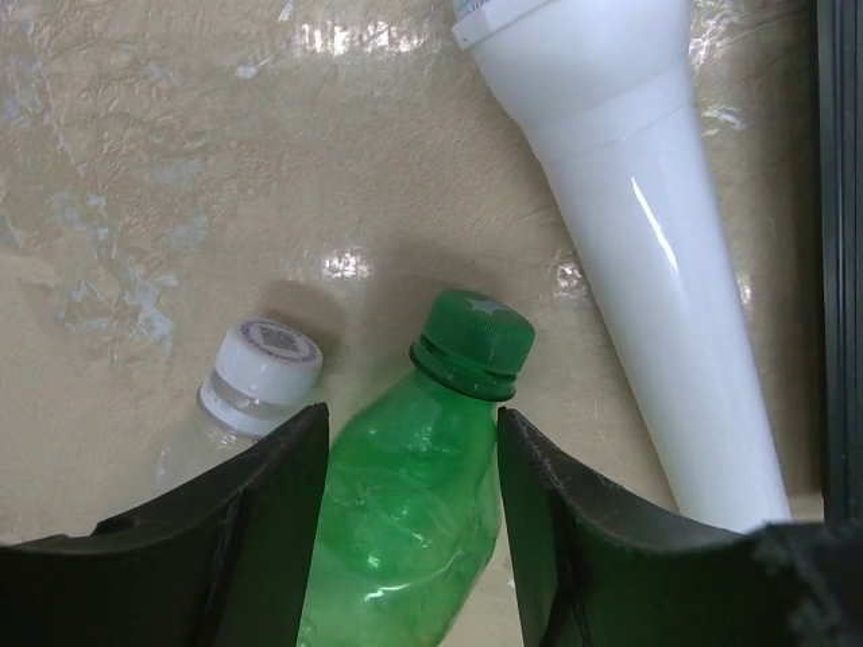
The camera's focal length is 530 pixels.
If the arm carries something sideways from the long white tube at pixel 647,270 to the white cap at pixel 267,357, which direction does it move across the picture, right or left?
left
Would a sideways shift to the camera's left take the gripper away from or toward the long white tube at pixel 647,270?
away from
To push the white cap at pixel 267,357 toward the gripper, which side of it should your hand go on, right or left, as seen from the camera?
left
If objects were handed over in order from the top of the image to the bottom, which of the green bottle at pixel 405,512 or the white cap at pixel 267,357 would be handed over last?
the green bottle
